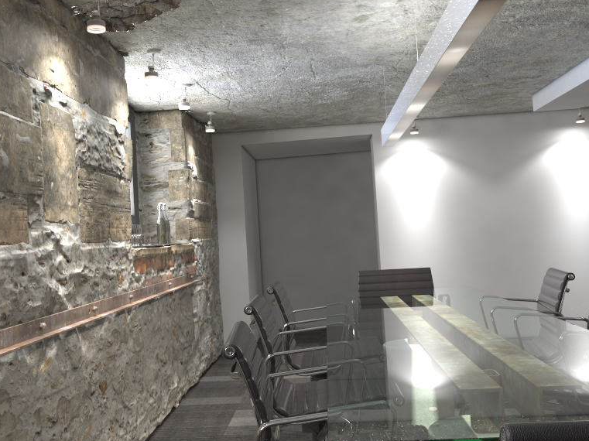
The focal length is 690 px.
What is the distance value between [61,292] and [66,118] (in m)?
0.74

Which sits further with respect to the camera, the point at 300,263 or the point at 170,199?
the point at 300,263

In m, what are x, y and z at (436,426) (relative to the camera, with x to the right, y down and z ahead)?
(0.27, 0.40, 1.35)

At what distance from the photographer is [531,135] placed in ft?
21.8

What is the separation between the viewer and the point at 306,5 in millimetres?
3147

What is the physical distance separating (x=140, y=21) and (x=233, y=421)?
7.77 feet

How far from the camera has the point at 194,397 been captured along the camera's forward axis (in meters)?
4.82

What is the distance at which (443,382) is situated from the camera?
1.73 metres

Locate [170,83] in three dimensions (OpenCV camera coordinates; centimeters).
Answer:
(-83, -91, 453)

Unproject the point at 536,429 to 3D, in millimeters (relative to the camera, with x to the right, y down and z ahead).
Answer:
(306, 264, 888)

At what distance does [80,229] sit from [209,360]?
308 centimetres

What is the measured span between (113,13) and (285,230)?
513 centimetres

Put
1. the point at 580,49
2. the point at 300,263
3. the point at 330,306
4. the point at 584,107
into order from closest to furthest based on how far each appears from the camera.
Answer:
the point at 330,306
the point at 580,49
the point at 584,107
the point at 300,263

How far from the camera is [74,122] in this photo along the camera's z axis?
296cm

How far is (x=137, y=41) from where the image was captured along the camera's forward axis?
3529mm

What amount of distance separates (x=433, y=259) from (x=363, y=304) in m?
3.16

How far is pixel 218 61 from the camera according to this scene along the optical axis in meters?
4.05

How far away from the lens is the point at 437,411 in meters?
1.46

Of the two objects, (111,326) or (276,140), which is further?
(276,140)

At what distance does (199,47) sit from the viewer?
12.2 ft

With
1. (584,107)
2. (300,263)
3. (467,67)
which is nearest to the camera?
(467,67)

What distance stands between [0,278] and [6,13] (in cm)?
92

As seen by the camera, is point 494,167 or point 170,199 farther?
point 494,167
